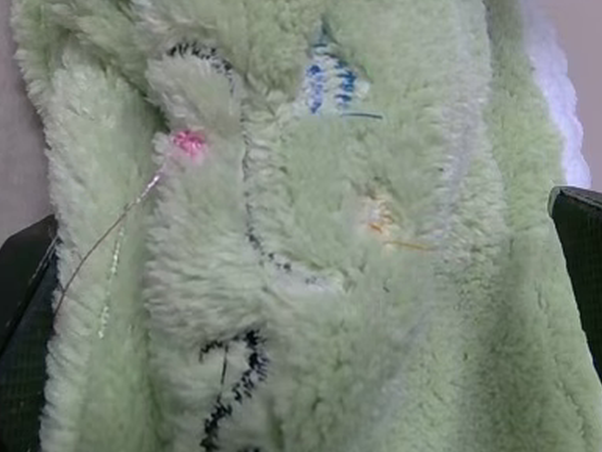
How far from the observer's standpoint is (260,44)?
68 millimetres

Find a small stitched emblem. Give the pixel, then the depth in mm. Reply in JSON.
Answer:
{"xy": [332, 85], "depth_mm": 72}

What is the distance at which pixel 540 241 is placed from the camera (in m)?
0.113

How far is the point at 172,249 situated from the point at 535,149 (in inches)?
3.44

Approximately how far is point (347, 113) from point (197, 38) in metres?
0.019

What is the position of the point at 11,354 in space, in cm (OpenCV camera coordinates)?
(-2.9, 1.3, 6.2)

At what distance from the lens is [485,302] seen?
0.114 metres

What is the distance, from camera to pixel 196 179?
6.4 cm

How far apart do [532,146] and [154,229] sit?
0.088m

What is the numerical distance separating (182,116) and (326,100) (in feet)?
0.055

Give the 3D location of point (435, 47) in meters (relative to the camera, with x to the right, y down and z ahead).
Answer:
(0.018, -0.024, 0.083)

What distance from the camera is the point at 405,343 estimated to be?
71 mm

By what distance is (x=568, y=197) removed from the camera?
0.091m

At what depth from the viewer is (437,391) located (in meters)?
0.111

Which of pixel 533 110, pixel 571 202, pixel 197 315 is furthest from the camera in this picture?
pixel 533 110

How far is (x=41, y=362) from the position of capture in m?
0.066

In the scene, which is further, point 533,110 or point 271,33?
point 533,110

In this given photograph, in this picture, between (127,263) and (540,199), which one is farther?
(540,199)
